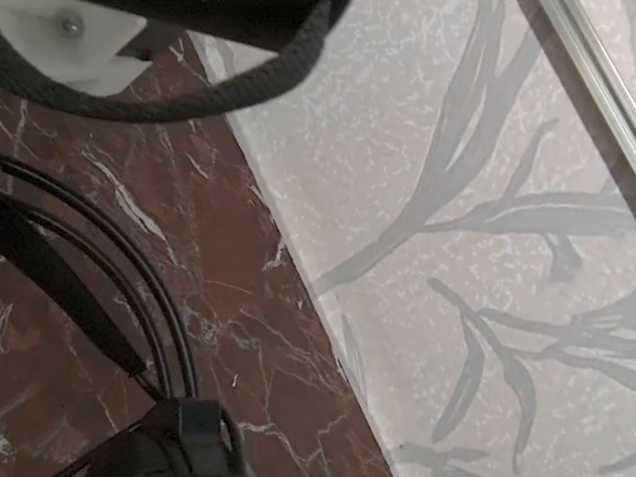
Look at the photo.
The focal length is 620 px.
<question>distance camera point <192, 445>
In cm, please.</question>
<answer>22.8</answer>
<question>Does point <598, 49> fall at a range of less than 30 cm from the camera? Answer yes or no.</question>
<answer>no</answer>
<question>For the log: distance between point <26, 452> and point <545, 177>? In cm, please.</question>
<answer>48.8</answer>
